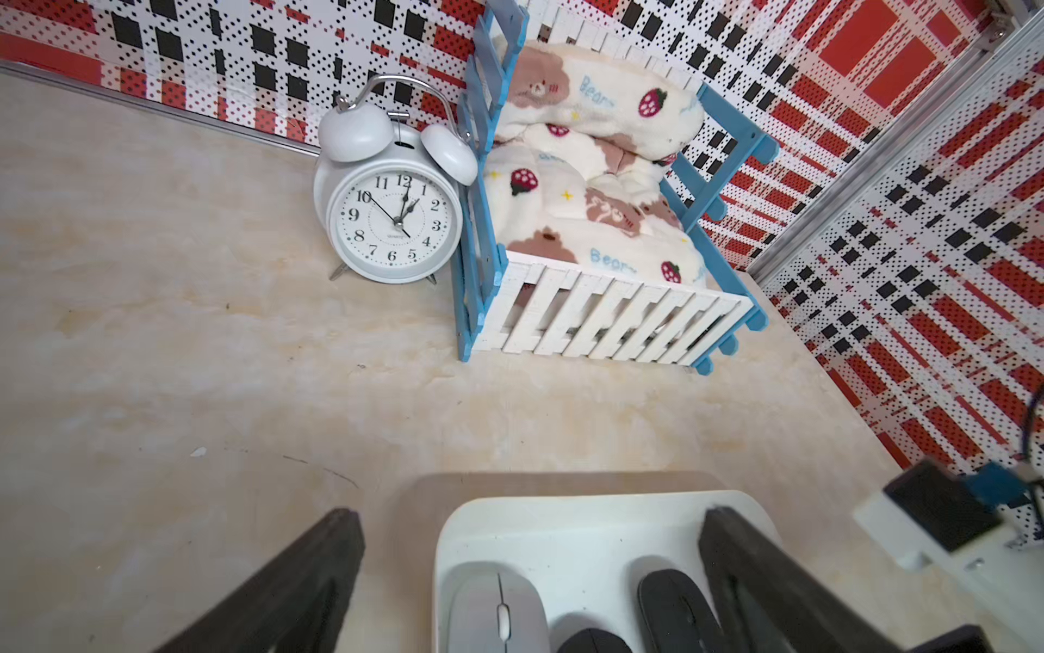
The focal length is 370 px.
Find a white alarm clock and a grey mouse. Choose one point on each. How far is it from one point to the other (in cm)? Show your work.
White alarm clock: pixel (389, 171), depth ≈ 26.8 cm
Grey mouse: pixel (498, 620), depth ≈ 19.4 cm
Offset in the image plane ≈ 26.6 cm
Depth offset = 26.8 − 19.4 = 7.4 cm
Straight-line distance = √(offset in the image plane² + depth offset²) = √(26.6² + 7.4²) = 27.6 cm
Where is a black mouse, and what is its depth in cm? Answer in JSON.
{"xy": [679, 620], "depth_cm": 22.8}
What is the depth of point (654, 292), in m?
0.328
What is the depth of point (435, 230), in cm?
31.7
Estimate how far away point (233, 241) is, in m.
0.299
